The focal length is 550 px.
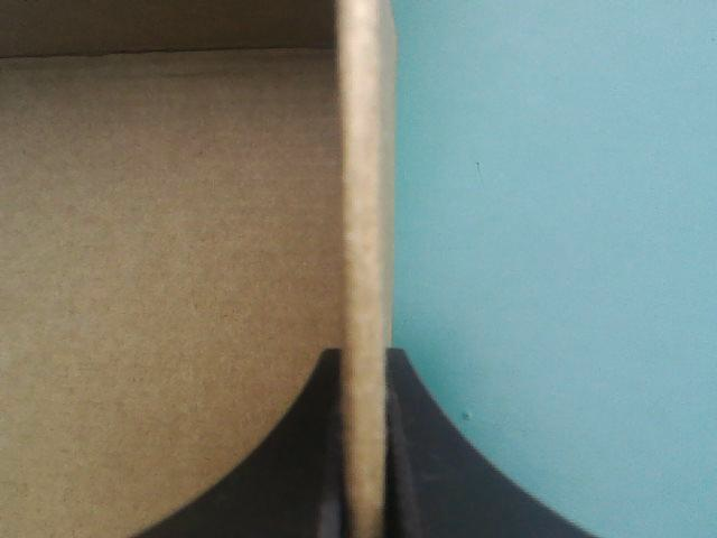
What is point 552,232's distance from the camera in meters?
0.36

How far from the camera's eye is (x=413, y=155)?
0.41 metres

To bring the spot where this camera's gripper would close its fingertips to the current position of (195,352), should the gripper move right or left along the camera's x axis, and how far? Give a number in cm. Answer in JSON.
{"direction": "left", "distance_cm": 5.3}

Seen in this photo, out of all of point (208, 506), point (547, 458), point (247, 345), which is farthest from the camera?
point (547, 458)

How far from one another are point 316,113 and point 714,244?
28.9 centimetres

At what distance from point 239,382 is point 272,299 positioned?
0.03 meters

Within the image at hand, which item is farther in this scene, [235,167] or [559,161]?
[559,161]

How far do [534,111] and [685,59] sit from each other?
4.27 inches

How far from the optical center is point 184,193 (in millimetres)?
177

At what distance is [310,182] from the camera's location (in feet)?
0.58

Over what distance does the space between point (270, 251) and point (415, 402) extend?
9.2cm

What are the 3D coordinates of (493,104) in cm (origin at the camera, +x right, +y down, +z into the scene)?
(10.0, -10.2, 40.8)

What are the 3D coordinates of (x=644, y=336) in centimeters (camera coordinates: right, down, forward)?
(16.9, 5.5, 32.9)

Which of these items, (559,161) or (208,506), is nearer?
(208,506)

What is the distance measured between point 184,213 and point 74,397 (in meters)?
0.07

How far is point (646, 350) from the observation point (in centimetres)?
32.6

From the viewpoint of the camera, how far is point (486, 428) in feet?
1.07

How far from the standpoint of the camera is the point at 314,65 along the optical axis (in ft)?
0.58

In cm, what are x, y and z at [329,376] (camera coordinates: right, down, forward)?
(-0.5, 2.5, 10.3)

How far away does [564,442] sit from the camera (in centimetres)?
31.5

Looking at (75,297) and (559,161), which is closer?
(75,297)

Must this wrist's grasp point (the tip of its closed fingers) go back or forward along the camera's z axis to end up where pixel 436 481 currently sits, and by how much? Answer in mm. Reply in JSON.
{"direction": "back", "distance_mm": 50}

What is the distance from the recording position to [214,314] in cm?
17.6

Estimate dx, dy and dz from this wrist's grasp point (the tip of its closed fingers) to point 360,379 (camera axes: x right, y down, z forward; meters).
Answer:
(-0.001, -0.013, -0.046)

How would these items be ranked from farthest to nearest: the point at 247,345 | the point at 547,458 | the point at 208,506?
the point at 547,458 > the point at 247,345 > the point at 208,506

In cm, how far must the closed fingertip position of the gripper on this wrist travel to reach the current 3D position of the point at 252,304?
6.5

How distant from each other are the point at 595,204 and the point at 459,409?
0.527 feet
